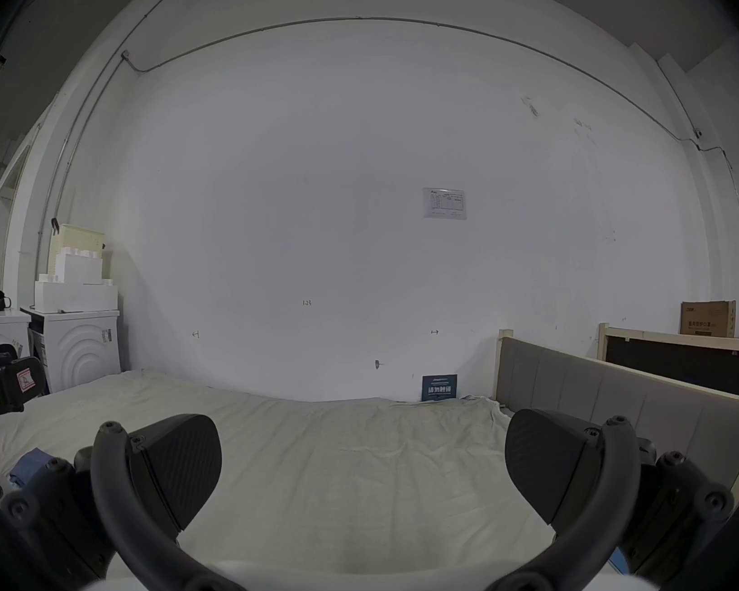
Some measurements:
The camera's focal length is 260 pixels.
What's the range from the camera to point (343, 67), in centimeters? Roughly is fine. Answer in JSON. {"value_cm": 121}
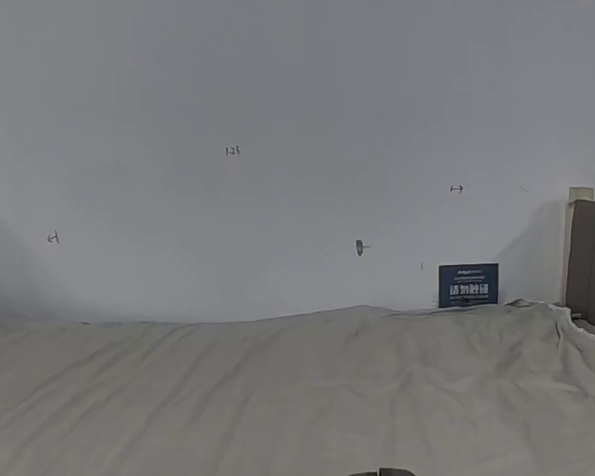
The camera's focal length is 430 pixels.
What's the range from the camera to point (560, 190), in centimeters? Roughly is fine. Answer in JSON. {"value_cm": 109}
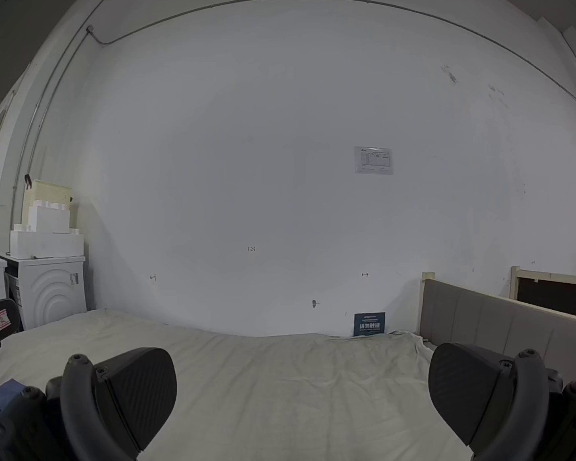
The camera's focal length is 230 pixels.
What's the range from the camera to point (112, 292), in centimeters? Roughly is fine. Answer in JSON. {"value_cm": 128}
